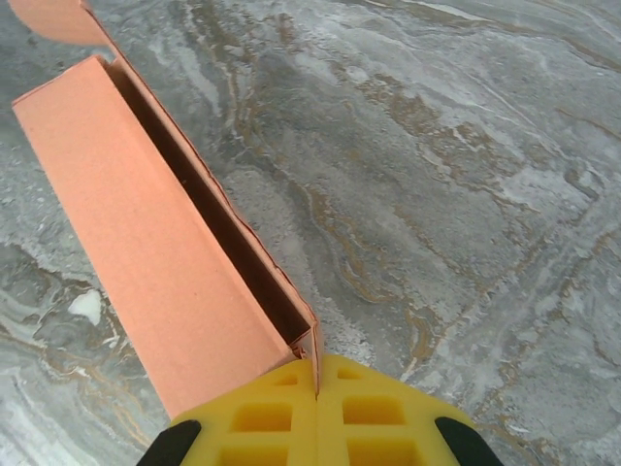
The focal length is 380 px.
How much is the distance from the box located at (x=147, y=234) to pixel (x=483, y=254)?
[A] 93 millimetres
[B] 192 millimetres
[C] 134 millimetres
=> [B] 192 millimetres
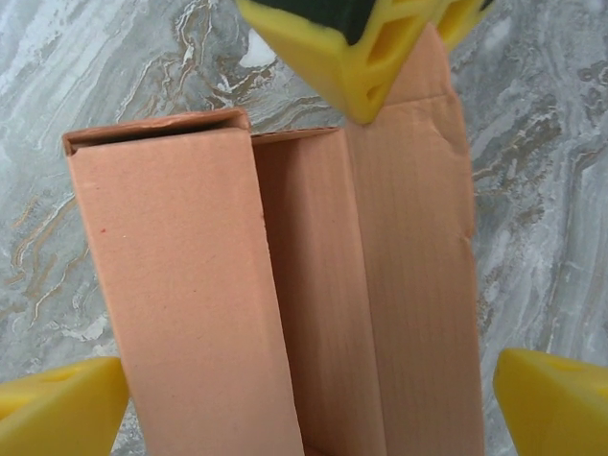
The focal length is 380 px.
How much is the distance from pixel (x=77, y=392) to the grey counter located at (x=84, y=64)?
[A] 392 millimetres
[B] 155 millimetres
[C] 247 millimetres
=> [B] 155 millimetres
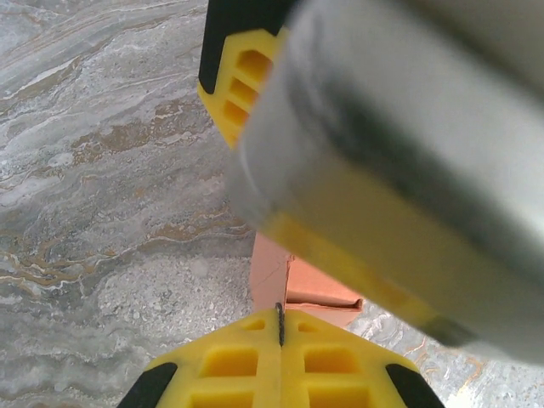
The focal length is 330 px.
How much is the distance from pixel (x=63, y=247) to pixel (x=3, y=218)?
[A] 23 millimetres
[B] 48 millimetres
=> [B] 48 millimetres
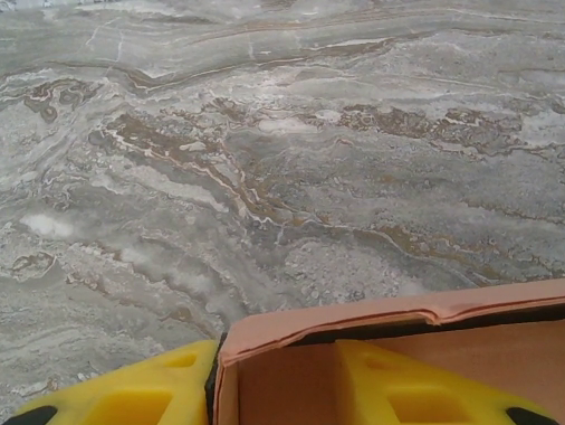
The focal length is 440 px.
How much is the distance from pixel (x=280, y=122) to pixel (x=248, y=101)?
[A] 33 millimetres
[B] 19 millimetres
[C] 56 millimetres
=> [A] 33 millimetres
